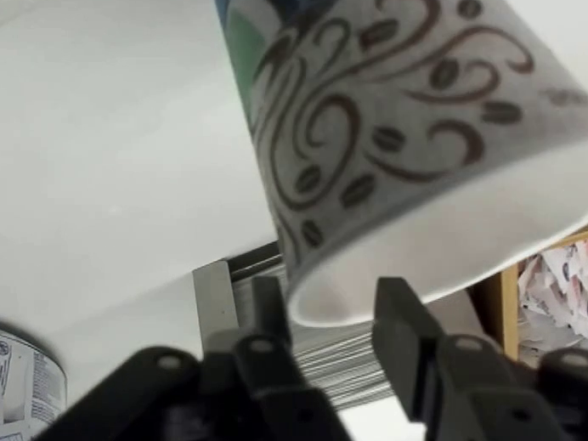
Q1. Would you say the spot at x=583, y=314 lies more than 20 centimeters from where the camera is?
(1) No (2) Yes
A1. (2)

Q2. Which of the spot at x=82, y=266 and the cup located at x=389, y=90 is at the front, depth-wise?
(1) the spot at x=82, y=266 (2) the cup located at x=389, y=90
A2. (2)

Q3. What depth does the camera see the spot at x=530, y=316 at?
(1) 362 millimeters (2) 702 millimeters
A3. (1)

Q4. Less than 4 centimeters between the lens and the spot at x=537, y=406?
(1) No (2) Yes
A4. (1)

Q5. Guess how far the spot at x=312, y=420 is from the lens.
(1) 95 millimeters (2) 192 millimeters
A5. (1)

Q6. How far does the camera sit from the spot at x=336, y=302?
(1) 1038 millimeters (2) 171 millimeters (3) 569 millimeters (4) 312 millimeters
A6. (2)

